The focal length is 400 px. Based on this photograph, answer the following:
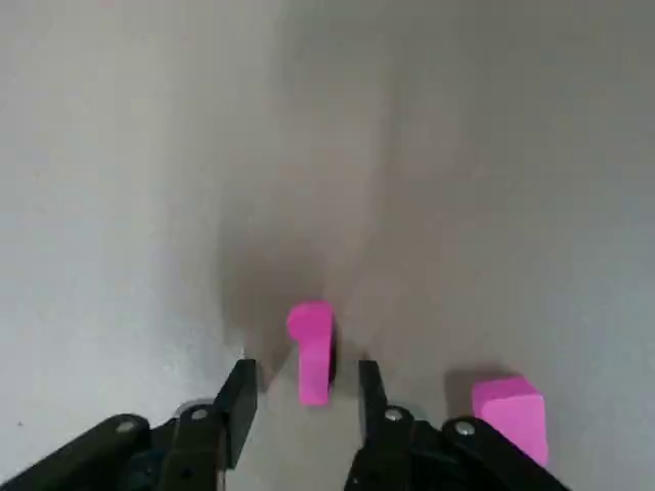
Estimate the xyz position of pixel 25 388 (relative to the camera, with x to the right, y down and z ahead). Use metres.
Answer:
(-0.130, 0.059, 0.169)

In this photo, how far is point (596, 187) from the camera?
0.463ft

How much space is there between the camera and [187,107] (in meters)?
0.14

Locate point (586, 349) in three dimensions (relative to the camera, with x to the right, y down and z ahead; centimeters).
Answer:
(10.1, 3.8, 15.4)

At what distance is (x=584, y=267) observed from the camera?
14.7cm

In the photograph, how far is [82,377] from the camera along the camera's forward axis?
16.6 centimetres

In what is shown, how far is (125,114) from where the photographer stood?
0.471ft

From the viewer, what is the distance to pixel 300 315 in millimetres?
147

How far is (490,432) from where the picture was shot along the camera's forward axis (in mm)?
98

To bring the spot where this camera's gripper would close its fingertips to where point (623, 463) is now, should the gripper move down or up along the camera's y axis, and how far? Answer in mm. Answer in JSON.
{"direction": "down", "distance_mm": 37}

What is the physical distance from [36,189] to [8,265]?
34mm

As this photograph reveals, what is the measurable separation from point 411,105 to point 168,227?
0.10 m

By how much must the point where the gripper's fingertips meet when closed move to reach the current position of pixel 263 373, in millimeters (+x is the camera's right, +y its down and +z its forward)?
(-19, 0, 6)

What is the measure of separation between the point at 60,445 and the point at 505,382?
0.627 feet

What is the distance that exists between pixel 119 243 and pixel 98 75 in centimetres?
6.2

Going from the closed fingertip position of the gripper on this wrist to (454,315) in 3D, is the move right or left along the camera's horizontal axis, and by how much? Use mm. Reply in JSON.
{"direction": "right", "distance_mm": 57}

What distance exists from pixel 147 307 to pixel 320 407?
81 millimetres

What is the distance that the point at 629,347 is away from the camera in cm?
15.3

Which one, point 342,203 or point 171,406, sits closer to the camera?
point 342,203

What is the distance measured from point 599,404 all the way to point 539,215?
82 mm

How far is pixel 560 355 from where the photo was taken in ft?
0.51

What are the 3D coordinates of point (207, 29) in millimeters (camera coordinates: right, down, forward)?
(-42, -77, 136)

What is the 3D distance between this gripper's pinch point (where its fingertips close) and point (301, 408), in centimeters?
1.7
